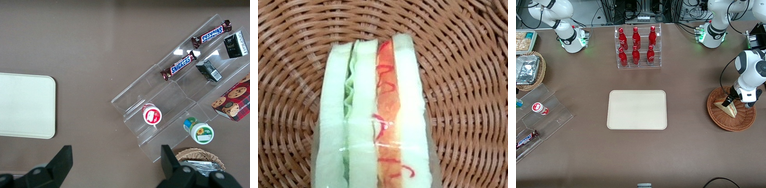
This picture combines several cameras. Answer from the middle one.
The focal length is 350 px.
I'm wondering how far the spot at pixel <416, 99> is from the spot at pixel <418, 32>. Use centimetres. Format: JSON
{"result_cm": 6.5}
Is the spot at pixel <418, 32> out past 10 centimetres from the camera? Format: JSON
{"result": true}
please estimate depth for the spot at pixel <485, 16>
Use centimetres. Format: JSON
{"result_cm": 22.3}
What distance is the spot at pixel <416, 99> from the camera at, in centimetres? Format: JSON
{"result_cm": 16.8}
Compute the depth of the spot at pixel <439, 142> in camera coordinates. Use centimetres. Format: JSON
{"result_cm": 22.1}
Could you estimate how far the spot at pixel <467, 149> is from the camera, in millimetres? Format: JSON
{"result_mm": 222}
